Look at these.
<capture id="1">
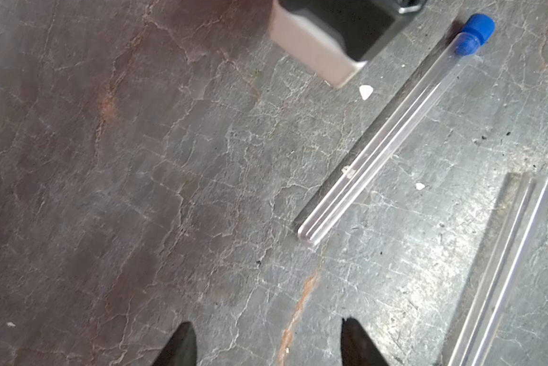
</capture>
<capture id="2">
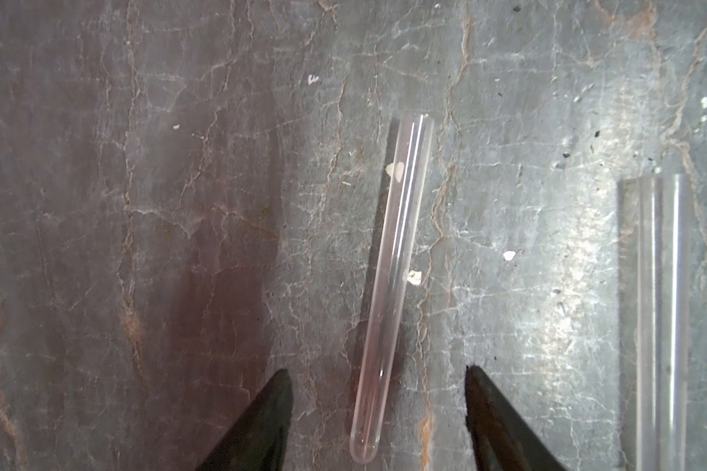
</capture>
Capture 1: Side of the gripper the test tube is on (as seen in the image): right
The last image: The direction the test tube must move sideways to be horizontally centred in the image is left.
